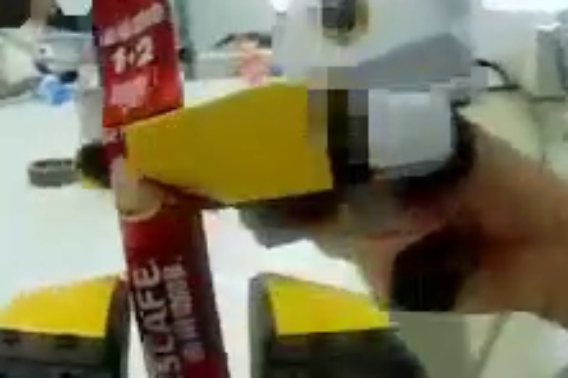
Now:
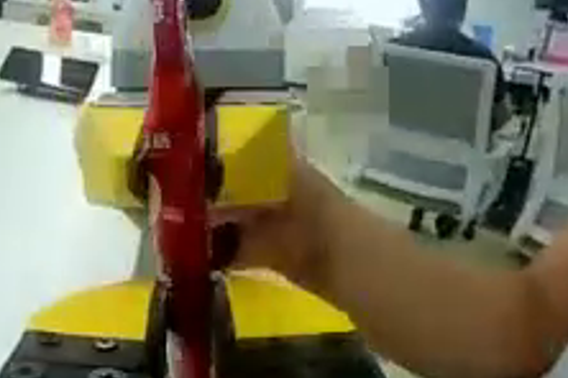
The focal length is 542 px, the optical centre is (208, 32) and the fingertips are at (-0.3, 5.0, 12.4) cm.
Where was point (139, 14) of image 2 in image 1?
[294, 42]
